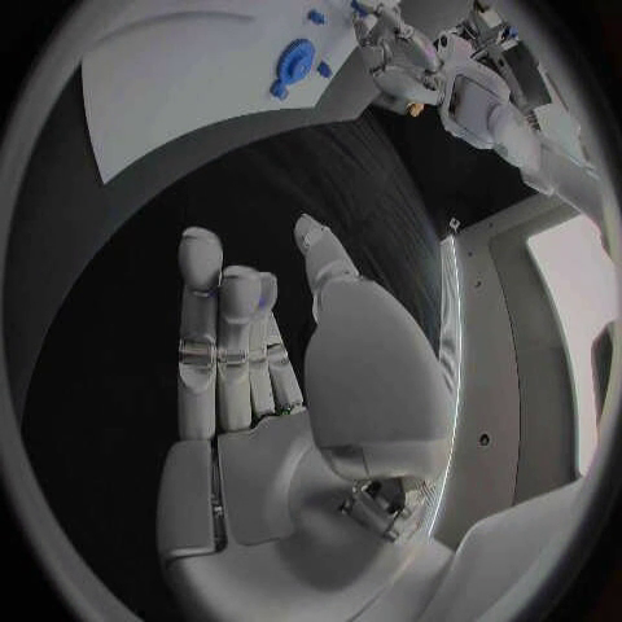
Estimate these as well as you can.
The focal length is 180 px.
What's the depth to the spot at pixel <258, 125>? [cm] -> 23.1
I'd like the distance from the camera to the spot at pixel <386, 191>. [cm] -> 144.0
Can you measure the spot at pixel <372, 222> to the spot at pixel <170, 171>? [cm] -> 128.5
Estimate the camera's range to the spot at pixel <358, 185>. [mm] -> 1163
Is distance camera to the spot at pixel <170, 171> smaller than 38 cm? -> yes
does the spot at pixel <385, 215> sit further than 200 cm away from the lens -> no
